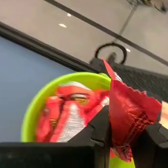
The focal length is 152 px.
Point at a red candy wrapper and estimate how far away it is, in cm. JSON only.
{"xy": [131, 114], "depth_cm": 7.3}
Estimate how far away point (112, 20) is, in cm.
176.6
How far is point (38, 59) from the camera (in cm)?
31.4
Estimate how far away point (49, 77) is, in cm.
30.7
